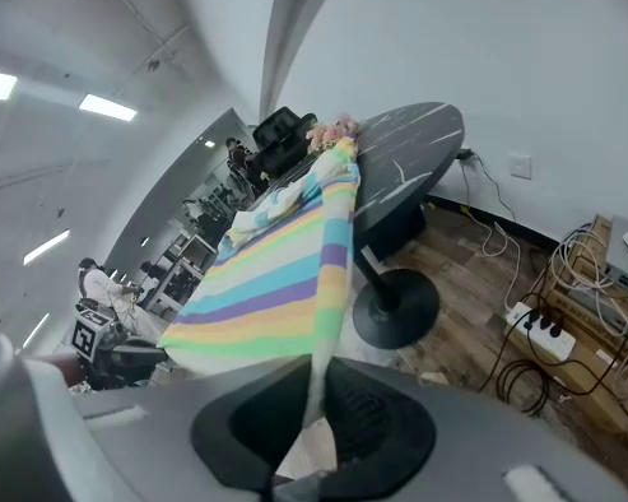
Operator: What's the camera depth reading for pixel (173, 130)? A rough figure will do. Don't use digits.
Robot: three hundred seven centimetres
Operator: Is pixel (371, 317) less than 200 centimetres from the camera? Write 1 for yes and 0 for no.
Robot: 1
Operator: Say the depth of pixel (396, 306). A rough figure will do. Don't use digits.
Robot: eighty-two centimetres
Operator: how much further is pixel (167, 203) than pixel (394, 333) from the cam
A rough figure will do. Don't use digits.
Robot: three hundred thirty-nine centimetres
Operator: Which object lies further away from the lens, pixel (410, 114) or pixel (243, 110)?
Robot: pixel (243, 110)
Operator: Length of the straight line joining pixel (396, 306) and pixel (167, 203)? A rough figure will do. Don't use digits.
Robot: five hundred forty-four centimetres
